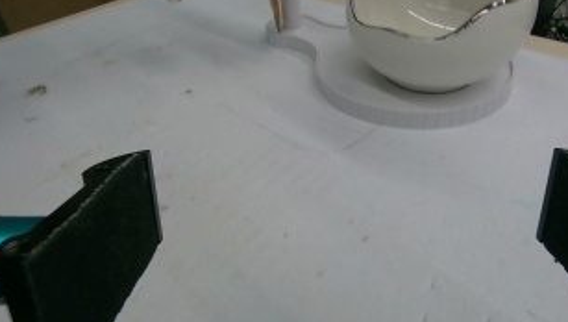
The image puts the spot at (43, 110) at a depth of 37 cm.
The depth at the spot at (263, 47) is 43 cm.
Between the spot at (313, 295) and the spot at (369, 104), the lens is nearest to the spot at (313, 295).
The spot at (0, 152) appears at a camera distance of 32 cm.
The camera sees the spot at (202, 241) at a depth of 23 cm.
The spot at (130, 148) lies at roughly 31 cm from the camera.
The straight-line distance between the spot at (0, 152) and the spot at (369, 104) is 29 cm.
